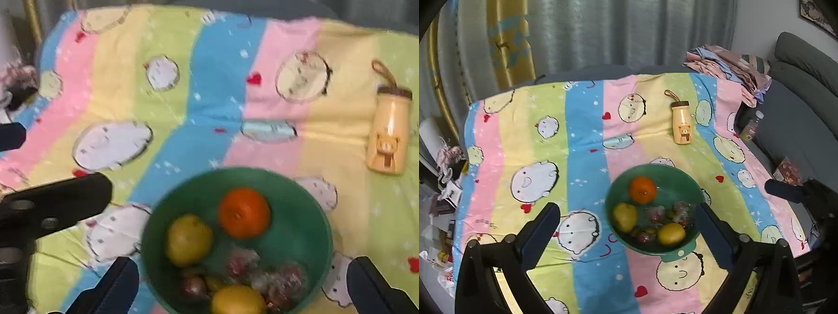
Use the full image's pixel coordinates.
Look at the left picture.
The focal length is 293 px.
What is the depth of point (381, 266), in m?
0.345
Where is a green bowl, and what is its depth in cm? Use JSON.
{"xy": [322, 235], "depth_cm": 30.7}
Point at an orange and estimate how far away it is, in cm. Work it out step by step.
Position in the image: (244, 212)
Opposite edges: (217, 213), (270, 213)
Size in the image = 270 - 217 = 53 px
Physical size: about 6.8 cm
Depth = focal length * physical size / size in the image = 293 * 6.8 / 53 = 37.6 cm
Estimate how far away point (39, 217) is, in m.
0.081
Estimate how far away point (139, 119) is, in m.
0.581
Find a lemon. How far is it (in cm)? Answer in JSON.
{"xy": [238, 303], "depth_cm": 27.7}
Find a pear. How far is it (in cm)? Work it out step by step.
Position in the image: (189, 240)
Opposite edges: (169, 226), (204, 257)
Size in the image = sqrt((204 - 169)^2 + (257 - 226)^2) = 47 px
Physical size: about 5.5 cm
Depth = focal length * physical size / size in the image = 293 * 5.5 / 47 = 34.3 cm
